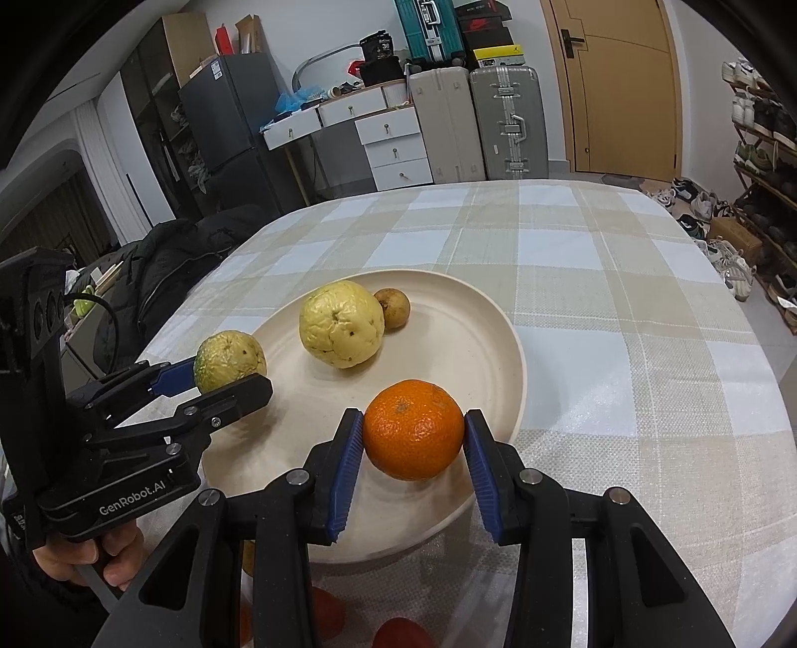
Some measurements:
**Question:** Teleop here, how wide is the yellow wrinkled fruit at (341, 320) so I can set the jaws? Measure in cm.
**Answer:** 5.1 centimetres

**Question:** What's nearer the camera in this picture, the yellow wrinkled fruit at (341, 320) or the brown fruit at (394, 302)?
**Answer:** The yellow wrinkled fruit

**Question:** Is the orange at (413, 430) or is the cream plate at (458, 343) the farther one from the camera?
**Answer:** The cream plate

